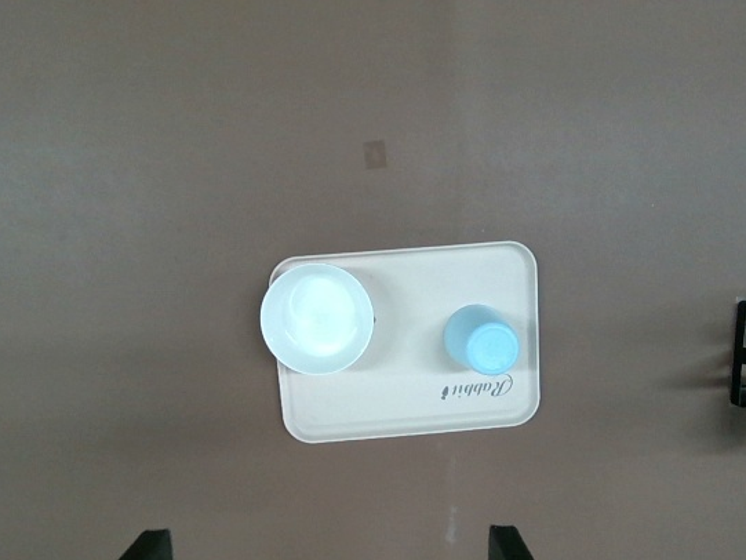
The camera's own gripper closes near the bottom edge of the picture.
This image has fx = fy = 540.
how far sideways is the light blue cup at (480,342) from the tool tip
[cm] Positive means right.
+12.4
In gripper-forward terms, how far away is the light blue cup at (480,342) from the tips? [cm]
38.0
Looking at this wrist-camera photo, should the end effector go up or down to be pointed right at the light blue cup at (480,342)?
up
